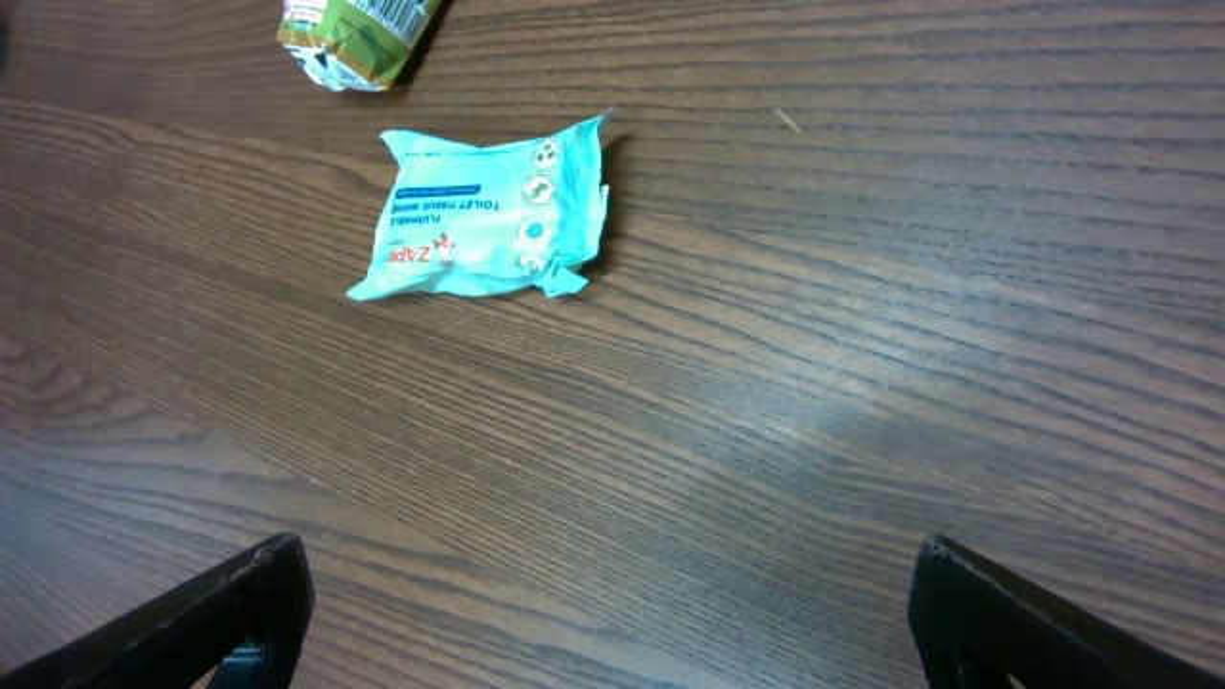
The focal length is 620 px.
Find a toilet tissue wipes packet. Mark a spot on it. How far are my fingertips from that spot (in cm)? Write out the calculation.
Where the fingertips would meet: at (605, 569), depth ≈ 9.5 cm
Toilet tissue wipes packet: at (490, 221), depth ≈ 25.2 cm
Ahead = object depth - fingertip depth = 25.2 - 9.5 = 15.7 cm
Right of the fingertips ≈ -4.7 cm
Down from the fingertips ≈ -8.4 cm
Total distance = √(ahead² + right² + down²) = √(15.7² + (-4.7)² + (-8.4)²) = 18.4 cm
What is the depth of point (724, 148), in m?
0.249
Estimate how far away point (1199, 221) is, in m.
0.191
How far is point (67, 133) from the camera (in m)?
0.416
